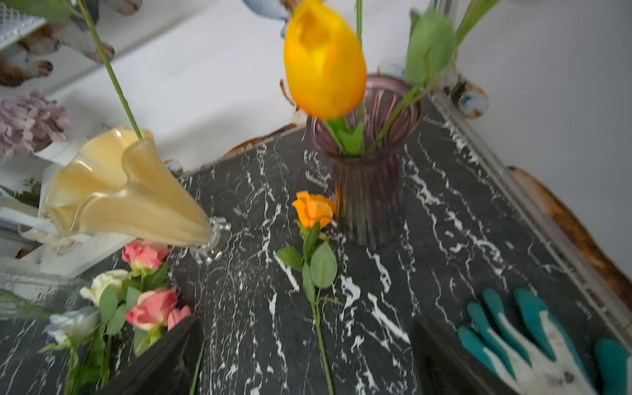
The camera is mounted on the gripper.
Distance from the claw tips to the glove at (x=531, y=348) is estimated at 28.3 cm.
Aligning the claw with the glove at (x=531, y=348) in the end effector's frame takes 23.2 cm right and 14.2 cm down.
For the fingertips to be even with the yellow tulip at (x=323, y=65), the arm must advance 1.9 cm.
